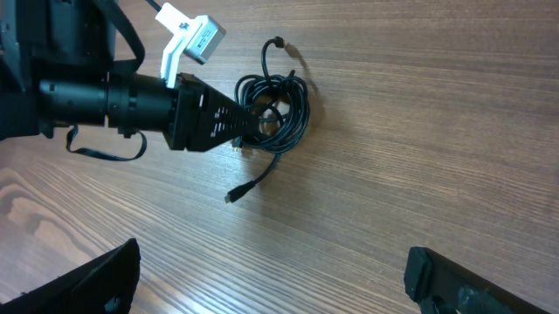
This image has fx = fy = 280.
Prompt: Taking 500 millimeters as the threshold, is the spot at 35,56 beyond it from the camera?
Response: No.

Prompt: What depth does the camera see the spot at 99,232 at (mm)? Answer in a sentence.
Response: Its depth is about 495 millimeters.

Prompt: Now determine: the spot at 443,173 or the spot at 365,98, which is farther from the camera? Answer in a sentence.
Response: I'd go with the spot at 365,98.

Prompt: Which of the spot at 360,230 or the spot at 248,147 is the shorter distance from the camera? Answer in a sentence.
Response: That's the spot at 360,230.

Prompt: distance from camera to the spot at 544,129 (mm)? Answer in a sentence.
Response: The depth is 279 millimeters.

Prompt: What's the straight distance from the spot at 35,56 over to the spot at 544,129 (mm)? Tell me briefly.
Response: 452 millimeters

